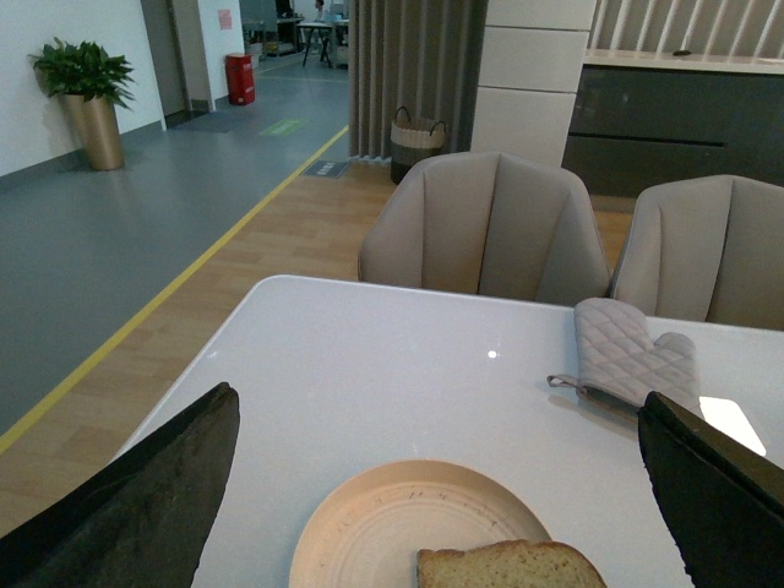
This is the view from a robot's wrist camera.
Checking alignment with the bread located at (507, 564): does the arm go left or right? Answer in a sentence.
Measured against the claw, the bread located at (507, 564) lies right.
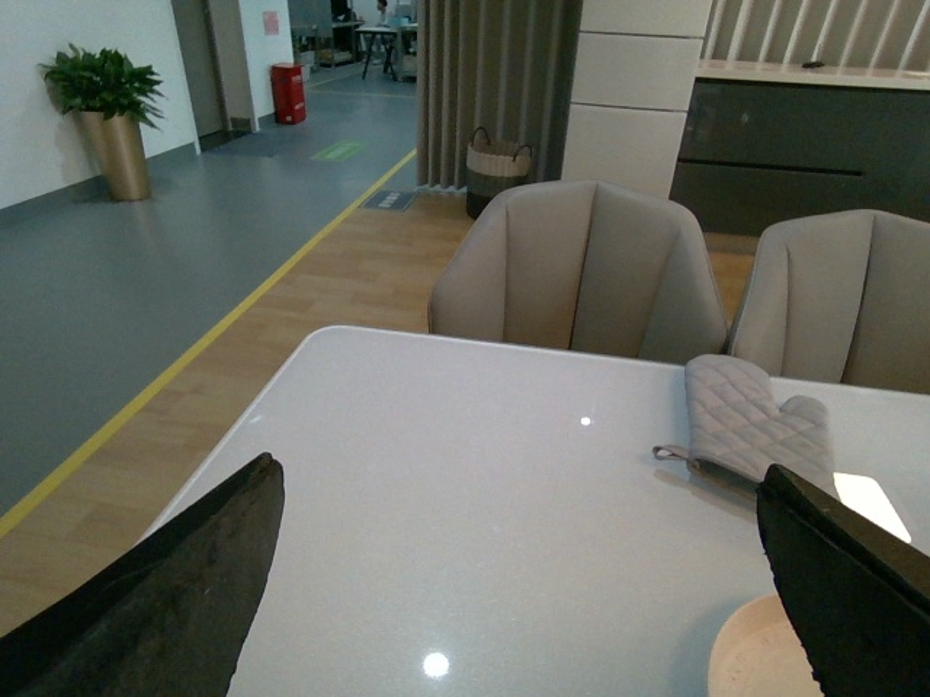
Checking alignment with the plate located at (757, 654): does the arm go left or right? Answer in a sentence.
Measured against the claw, the plate located at (757, 654) lies right.
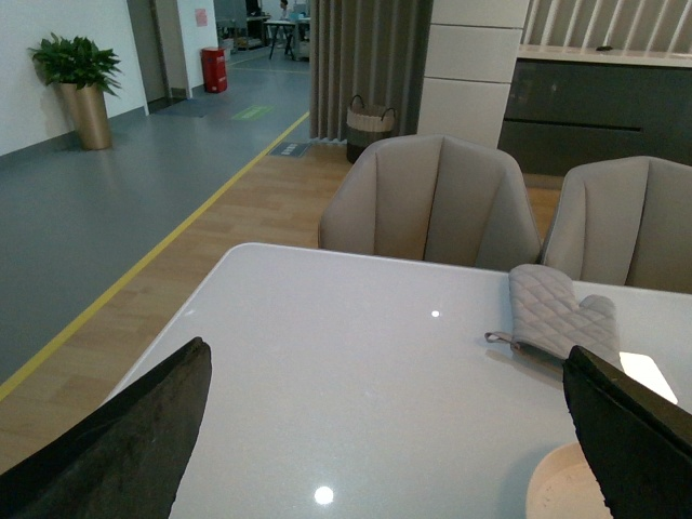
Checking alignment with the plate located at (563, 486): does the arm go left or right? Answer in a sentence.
Measured against the claw, the plate located at (563, 486) lies right.
